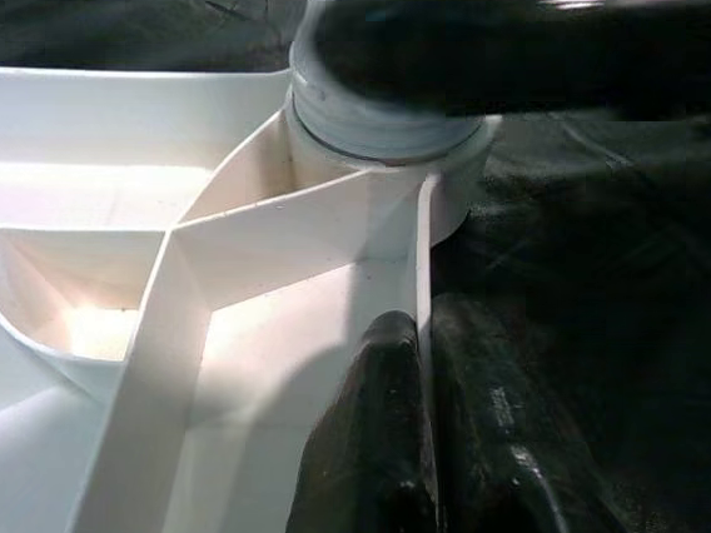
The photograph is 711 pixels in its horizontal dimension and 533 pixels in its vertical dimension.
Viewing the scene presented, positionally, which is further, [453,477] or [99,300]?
[99,300]

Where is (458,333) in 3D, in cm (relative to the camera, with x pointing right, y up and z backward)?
(1.6, -1.0, -7.7)

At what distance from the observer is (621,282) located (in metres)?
0.132

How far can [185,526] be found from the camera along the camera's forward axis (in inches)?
4.26

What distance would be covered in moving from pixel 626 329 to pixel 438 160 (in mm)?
61

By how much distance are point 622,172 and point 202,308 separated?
0.129 m

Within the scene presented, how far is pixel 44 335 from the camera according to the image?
0.398ft

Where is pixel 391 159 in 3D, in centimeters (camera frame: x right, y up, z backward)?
(0.8, 2.5, -11.9)

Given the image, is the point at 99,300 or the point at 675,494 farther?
the point at 99,300

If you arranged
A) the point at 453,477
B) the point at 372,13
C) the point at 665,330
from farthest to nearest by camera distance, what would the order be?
the point at 665,330
the point at 372,13
the point at 453,477

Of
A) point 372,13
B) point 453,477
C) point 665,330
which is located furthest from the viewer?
point 665,330

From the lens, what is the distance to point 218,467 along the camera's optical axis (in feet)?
0.378

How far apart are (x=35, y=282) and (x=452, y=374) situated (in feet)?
0.344

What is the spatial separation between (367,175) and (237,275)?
0.043 meters

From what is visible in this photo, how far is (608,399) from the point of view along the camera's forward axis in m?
0.111

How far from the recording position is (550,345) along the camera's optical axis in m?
0.121

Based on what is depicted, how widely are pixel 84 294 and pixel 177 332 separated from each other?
0.108 feet

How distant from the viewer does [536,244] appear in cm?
13.9

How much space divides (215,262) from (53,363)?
0.131ft

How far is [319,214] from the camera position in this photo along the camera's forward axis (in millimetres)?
124

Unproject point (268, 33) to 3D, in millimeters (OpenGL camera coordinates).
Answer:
(-38, 102, -223)

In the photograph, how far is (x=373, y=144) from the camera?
11.7 cm
